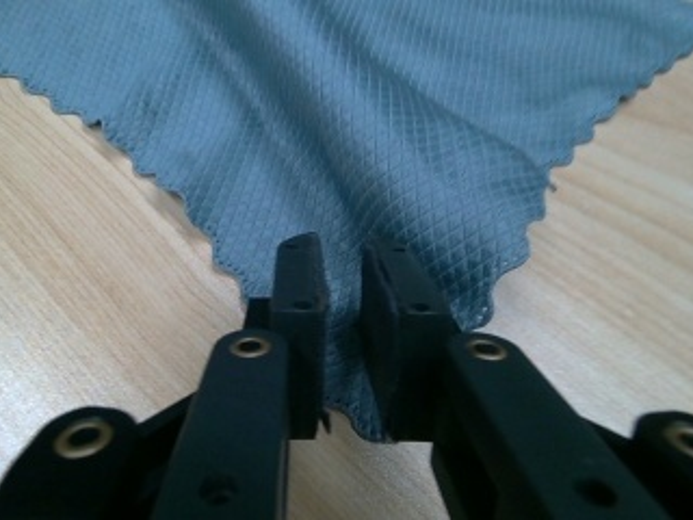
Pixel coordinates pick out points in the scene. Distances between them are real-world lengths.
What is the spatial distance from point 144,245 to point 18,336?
36 millimetres

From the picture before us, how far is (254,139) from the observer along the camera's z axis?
0.134 metres

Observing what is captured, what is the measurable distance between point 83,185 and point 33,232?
0.019 m

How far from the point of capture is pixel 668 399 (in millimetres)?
121

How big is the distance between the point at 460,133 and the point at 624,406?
0.258 feet

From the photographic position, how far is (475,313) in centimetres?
10.5

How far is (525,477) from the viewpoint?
0.164ft

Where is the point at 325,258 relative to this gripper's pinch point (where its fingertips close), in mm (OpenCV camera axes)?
(-3, -7, 1)

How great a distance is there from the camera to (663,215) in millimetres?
148

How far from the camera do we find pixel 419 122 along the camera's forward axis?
131 millimetres

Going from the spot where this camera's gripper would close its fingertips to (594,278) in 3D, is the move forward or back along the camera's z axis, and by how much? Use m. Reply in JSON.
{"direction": "forward", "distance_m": 0.022}

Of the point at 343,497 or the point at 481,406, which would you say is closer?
the point at 481,406

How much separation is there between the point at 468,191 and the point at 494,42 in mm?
86

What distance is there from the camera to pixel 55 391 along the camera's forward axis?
10.1 centimetres

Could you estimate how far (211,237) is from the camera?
11.1 cm

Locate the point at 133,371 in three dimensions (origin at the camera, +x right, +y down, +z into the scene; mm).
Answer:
(-50, 26, 105)

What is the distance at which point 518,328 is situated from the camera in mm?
121

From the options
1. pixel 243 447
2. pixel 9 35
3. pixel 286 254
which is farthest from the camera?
pixel 9 35

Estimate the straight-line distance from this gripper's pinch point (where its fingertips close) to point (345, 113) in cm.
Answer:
4.7

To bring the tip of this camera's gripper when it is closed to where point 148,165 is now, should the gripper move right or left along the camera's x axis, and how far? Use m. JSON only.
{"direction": "left", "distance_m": 0.053}

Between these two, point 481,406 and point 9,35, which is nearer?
point 481,406

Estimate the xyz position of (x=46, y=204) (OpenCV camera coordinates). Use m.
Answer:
(-0.082, -0.015, 0.122)

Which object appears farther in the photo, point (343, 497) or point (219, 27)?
point (219, 27)

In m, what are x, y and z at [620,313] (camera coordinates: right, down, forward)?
(0.072, 0.014, 0.131)

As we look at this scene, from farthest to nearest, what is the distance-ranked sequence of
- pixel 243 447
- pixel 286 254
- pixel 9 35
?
1. pixel 9 35
2. pixel 286 254
3. pixel 243 447

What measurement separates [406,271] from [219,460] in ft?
0.161
